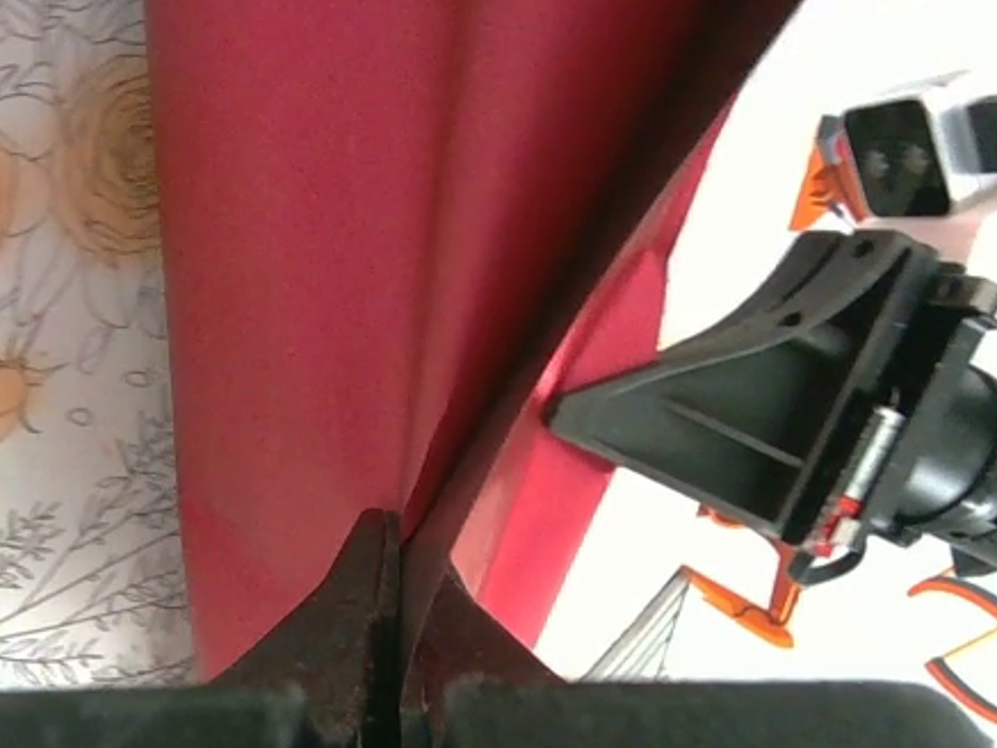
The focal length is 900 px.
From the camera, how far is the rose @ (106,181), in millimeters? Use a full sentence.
The rose @ (106,181) appears at a camera distance of 171 millimeters.
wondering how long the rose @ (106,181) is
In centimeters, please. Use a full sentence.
The true length of the rose @ (106,181), not its pixel size, is 3.7 centimeters.
